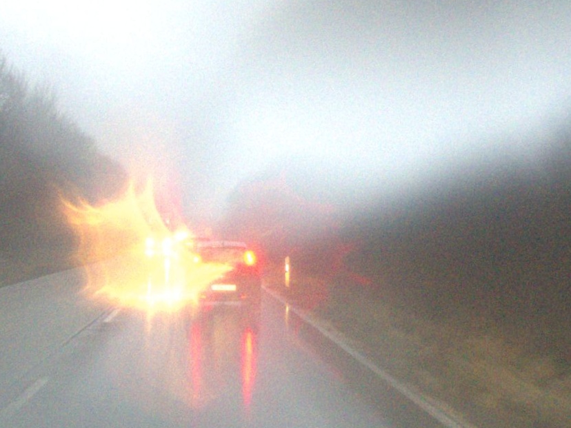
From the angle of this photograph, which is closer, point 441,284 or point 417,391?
point 417,391

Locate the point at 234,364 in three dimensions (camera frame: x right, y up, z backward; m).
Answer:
(-1.08, -3.01, -23.26)

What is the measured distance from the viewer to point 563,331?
69.6 ft

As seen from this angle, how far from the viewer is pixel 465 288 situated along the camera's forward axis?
2918 centimetres

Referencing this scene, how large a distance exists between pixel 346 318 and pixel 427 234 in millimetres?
10611

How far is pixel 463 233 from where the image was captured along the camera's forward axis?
30429 millimetres

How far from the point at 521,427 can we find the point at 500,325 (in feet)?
55.1

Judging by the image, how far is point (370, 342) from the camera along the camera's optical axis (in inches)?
647

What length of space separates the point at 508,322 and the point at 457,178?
8.68m

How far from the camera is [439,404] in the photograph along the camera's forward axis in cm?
1074

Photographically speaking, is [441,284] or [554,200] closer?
[554,200]

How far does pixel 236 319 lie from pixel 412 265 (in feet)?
28.8

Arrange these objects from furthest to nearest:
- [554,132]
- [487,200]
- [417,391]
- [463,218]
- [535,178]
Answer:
1. [487,200]
2. [463,218]
3. [535,178]
4. [554,132]
5. [417,391]

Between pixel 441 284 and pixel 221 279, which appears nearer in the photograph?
pixel 221 279

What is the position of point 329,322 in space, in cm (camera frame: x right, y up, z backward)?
(80, -190, -2040)

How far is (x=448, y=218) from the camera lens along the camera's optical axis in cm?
3027

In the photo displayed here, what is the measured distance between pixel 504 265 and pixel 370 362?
14.4 meters

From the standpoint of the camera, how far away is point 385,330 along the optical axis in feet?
56.1

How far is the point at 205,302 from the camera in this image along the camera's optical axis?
2321 cm

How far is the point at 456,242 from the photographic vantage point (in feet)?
100

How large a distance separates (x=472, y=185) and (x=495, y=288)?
7117 mm

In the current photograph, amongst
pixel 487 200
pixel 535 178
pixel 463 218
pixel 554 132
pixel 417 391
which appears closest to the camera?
pixel 417 391

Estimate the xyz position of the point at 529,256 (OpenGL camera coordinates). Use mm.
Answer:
(5088, -844, -23581)
